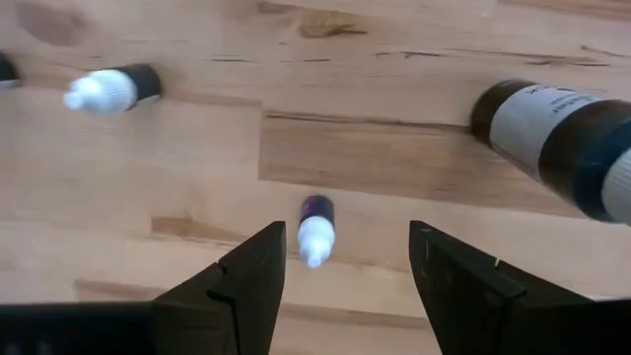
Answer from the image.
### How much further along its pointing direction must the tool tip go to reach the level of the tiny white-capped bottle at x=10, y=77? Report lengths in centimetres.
approx. 6.4 centimetres

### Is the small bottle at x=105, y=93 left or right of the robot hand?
left

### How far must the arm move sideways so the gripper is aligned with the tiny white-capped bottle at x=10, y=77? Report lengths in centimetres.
15.9 centimetres left

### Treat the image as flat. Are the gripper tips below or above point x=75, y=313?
above

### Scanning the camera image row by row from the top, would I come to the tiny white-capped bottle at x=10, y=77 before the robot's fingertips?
yes

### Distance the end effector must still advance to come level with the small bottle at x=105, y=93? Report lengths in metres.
approx. 0.028 metres

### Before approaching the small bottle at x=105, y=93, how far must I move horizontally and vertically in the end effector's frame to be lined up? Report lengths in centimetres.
9.1 centimetres left; 4.4 centimetres up

